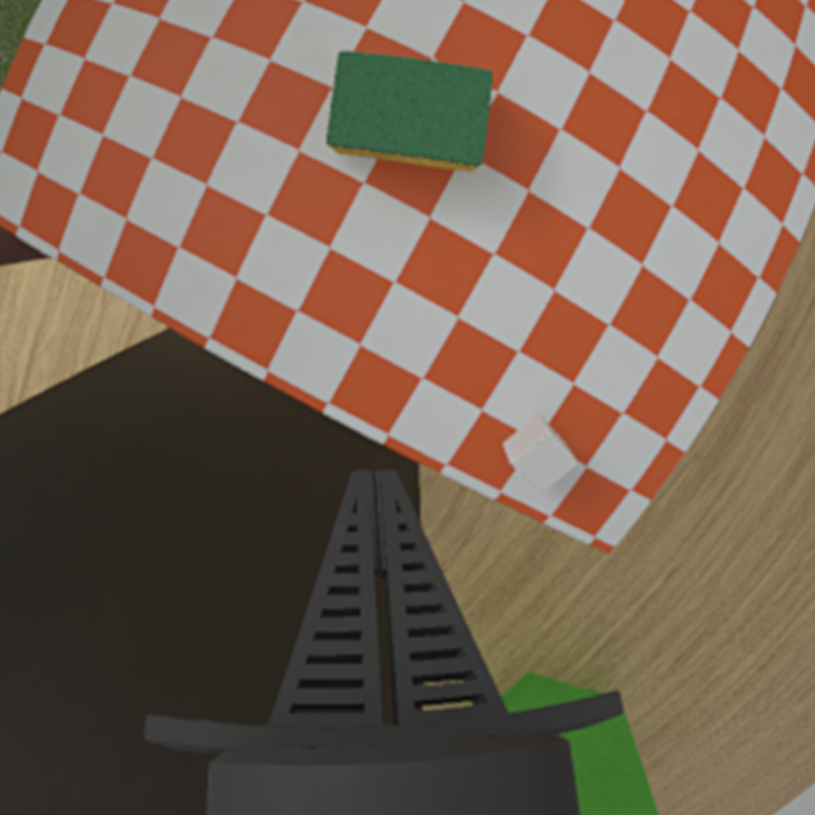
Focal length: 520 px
**In order to align with the point at (665, 3), should the arm translate left or right?
[1] right
[2] left**
1

**To get my fingers lined up with the cube at (539, 454), which way and how far do I move sideways?
[1] left: 12.0 cm
[2] right: 12.0 cm**
2

**The point at (192, 56), the point at (496, 197): which is nearer to the fingertips?
[1] the point at (192, 56)
[2] the point at (496, 197)**
2

**how far r the fingers from the sponge at (409, 110)
[1] 40.9 cm
[2] 78.3 cm
[3] 11.2 cm
[4] 21.4 cm**
4

**Given the gripper's current pointing direction, how far ahead of the fingertips is the cube at (539, 454)?
[1] 5.4 cm
[2] 10.6 cm**
2

**How far must I push the gripper forward so the fingertips line up with the point at (665, 3)?
[1] 54.1 cm
[2] 107.5 cm
[3] 27.2 cm
[4] 13.7 cm**
3

